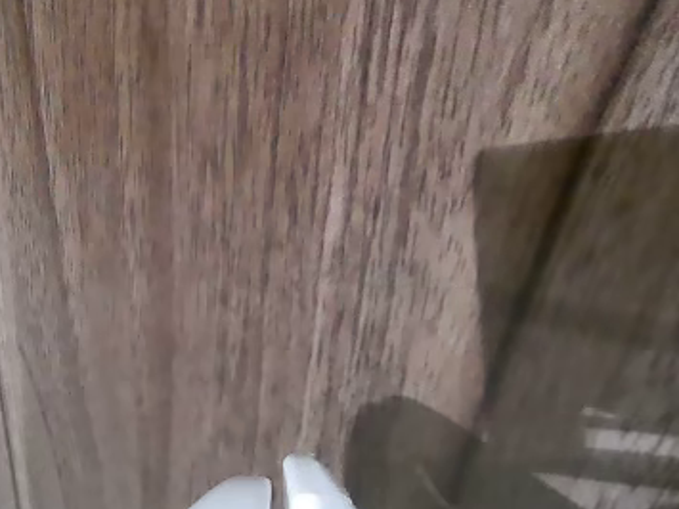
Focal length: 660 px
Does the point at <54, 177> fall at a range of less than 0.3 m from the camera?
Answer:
Yes
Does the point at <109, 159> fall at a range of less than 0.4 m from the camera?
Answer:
Yes
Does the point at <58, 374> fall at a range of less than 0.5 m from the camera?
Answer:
Yes
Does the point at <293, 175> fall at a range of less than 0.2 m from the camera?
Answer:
Yes
